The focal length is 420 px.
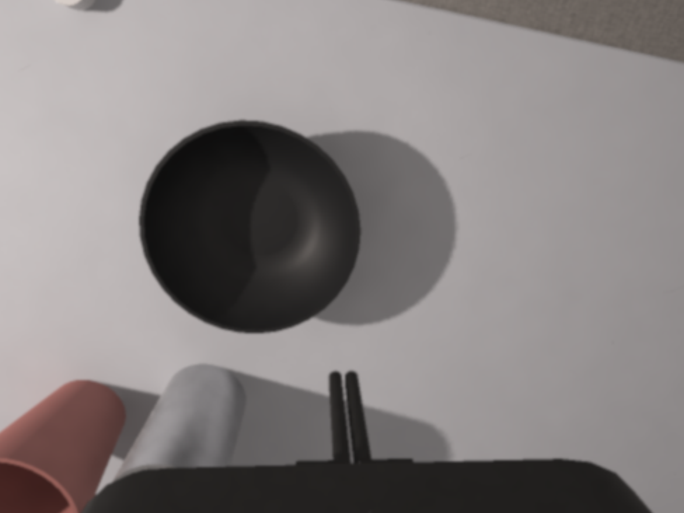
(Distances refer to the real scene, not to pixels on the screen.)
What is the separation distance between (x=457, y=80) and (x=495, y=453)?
0.31 metres

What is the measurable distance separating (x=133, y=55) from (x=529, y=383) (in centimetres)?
39.0

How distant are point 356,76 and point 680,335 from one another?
1.081ft

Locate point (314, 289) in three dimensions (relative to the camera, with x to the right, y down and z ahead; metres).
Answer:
(-0.020, 0.023, 0.298)

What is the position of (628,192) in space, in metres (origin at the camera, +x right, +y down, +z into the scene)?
(0.208, -0.047, 0.317)

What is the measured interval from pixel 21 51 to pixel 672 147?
0.45 meters

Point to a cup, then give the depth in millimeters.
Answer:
(17,498), 306 millimeters

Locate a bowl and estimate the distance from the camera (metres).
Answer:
(250, 226), 0.306 metres

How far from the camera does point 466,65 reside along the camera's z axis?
282mm

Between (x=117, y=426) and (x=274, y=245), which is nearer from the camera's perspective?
(x=274, y=245)

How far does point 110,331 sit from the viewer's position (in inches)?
13.04

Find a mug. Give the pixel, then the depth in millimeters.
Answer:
(191, 422), 283 millimeters

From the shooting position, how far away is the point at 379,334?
0.34 m

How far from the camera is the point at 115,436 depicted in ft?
1.09

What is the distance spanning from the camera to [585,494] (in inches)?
3.66

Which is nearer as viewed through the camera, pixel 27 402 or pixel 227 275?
pixel 227 275

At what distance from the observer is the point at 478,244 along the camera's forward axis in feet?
1.06

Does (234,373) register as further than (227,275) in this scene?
Yes

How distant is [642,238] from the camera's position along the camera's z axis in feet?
1.08

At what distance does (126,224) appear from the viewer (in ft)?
1.00
